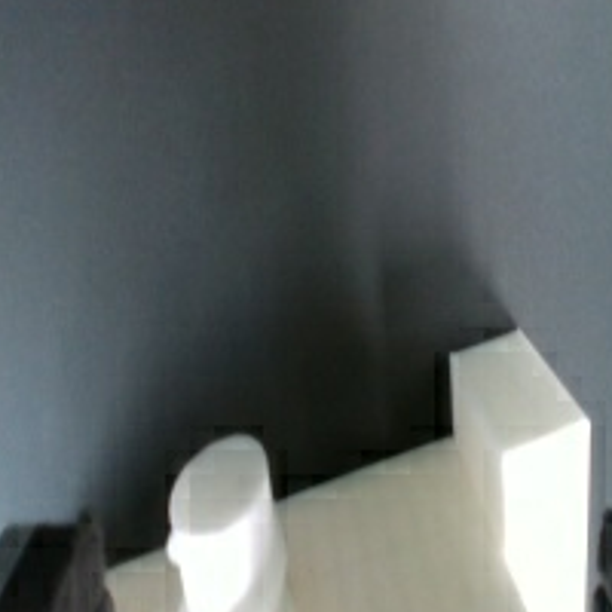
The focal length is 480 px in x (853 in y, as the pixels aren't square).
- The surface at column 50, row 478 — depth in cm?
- About 12.6 cm.
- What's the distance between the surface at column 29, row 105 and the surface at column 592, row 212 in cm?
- About 13.9 cm.
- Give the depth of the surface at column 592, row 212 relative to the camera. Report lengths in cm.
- About 12.7 cm.
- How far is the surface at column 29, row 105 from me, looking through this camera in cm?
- About 10.8 cm.
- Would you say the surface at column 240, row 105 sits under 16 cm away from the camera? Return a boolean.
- True
